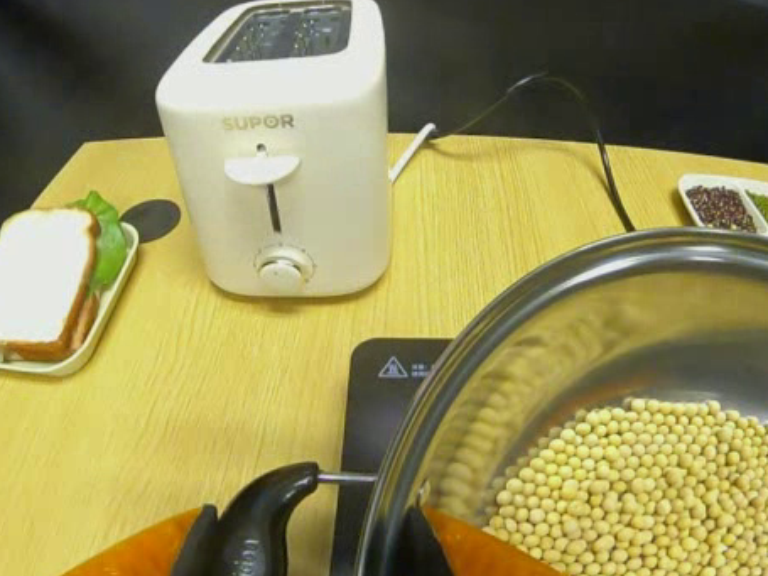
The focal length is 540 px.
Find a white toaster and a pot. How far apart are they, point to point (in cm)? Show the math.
White toaster: pixel (269, 95), depth ≈ 24.0 cm
Pot: pixel (674, 315), depth ≈ 19.1 cm
Offset across the image ≈ 20.6 cm
Depth offset = 24.0 − 19.1 = 4.9 cm
Total distance = √(offset across the image² + depth offset²) = √(20.6² + 4.9²) = 21.2 cm
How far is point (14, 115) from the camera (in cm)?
54.6
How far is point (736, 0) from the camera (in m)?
0.382
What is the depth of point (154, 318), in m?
0.340
